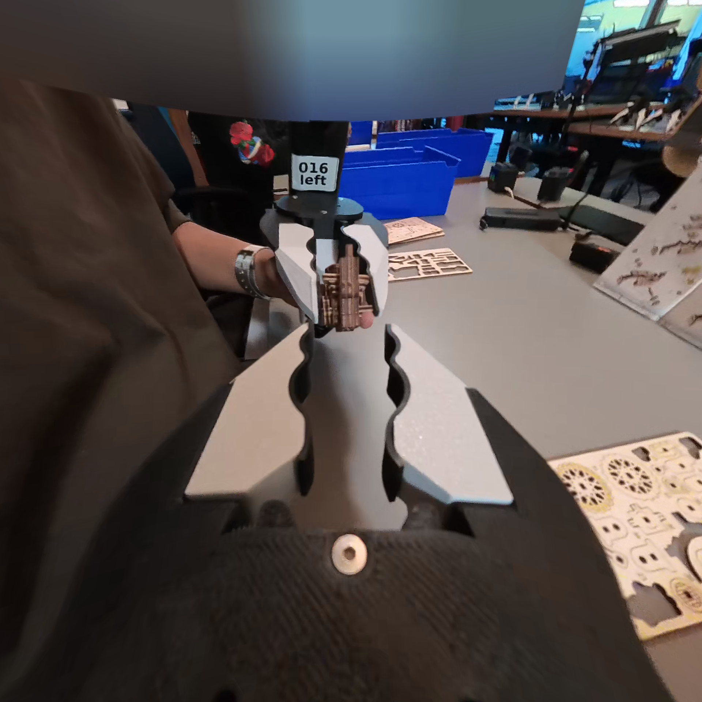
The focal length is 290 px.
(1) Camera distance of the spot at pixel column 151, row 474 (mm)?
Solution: 67 millimetres.
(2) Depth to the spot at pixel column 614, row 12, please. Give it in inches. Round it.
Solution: 195 inches.
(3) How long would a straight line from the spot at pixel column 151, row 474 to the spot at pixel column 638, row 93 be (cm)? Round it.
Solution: 253 centimetres.
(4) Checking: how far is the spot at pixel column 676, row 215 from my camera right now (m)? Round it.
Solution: 0.33 metres.
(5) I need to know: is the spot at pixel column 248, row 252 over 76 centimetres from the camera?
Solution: No.
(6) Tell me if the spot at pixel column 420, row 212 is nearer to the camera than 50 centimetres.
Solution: No.
